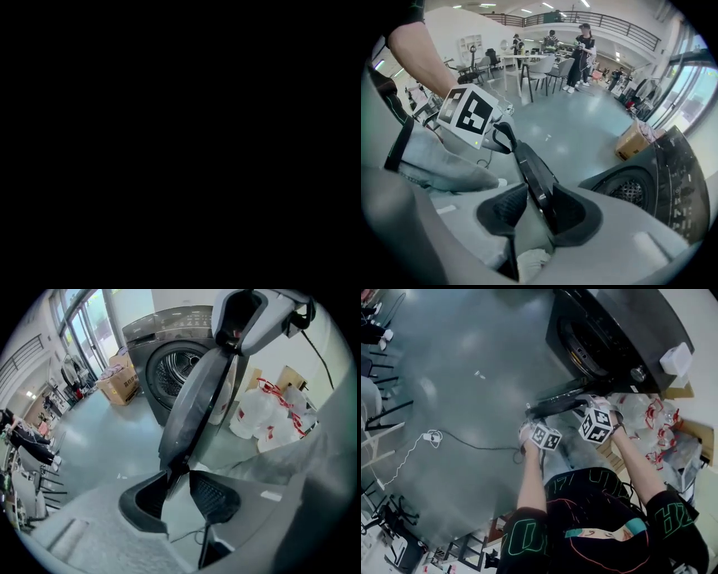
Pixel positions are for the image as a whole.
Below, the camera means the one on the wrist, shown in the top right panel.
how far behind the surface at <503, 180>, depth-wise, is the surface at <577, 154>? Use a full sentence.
The camera's distance to the surface at <577, 154> is greater than its distance to the surface at <503, 180> by 0.26 m.
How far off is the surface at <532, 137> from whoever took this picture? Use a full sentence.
From the lens, the surface at <532, 137> is about 1.02 m away.
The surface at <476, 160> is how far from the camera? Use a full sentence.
Seen from the camera, the surface at <476, 160> lies at a depth of 0.78 m.
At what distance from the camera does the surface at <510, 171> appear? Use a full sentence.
Looking through the camera, the surface at <510, 171> is about 0.77 m away.
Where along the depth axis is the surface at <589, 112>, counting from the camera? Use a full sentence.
Measured from the camera, the surface at <589, 112> is 1.52 m away.
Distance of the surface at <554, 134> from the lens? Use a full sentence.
The depth of the surface at <554, 134> is 1.08 m.
